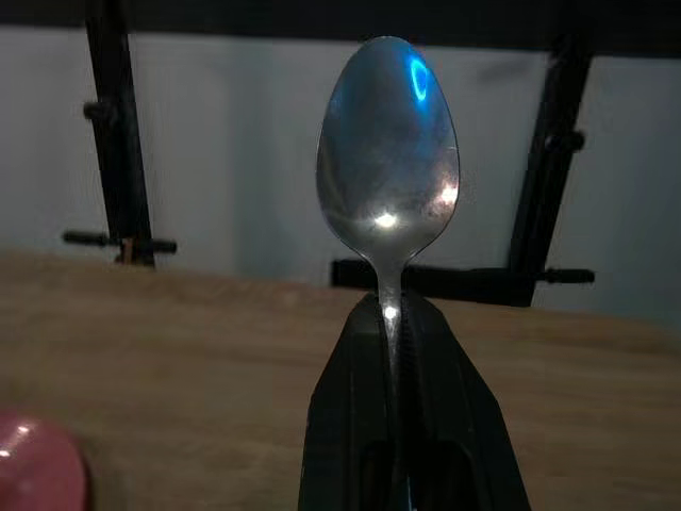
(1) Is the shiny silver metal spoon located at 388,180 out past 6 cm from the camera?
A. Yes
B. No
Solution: A
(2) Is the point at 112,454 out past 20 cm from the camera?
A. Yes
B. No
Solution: A
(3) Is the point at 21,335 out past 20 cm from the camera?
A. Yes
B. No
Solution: A
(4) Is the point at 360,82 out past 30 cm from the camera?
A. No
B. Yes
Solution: A
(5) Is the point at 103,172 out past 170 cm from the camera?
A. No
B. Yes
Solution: A
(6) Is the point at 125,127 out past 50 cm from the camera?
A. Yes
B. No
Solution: A
